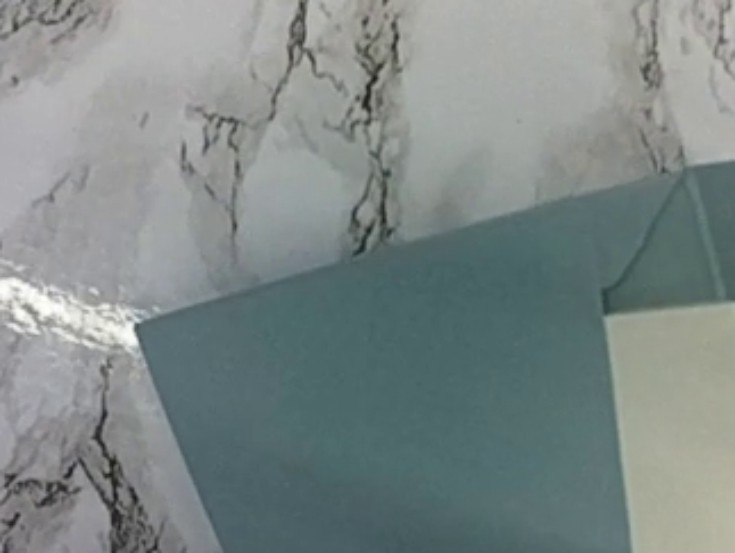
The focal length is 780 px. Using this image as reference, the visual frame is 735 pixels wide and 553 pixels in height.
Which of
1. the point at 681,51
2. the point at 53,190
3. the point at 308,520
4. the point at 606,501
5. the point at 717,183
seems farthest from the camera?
the point at 681,51

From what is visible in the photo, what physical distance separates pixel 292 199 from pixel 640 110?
97 millimetres

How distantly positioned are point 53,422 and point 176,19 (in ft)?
0.32

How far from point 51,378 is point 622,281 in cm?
12.6

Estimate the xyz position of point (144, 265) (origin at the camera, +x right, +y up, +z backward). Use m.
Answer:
(-0.051, 0.003, -0.175)

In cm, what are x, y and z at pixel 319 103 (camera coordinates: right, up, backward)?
(-1.2, 4.1, -18.5)

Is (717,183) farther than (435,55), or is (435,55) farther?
(435,55)

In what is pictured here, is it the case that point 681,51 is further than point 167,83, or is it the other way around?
point 681,51

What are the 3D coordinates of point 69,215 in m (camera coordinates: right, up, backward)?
(-0.069, 0.014, -0.173)

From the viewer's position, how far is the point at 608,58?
20.0 cm

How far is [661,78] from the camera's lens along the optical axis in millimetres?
203

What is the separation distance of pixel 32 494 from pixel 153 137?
8.6cm

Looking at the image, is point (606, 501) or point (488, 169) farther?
point (488, 169)

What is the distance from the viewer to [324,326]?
14.2 centimetres

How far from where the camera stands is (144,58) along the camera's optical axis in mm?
178

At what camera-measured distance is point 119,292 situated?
0.570 feet

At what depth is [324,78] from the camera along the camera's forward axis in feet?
0.61

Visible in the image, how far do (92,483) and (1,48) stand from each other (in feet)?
0.34

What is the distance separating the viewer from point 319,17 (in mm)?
186

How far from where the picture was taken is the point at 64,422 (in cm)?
16.9

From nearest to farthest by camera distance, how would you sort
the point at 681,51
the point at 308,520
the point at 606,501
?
the point at 606,501 < the point at 308,520 < the point at 681,51

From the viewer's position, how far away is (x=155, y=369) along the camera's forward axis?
0.16 m

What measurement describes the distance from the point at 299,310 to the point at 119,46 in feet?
0.27
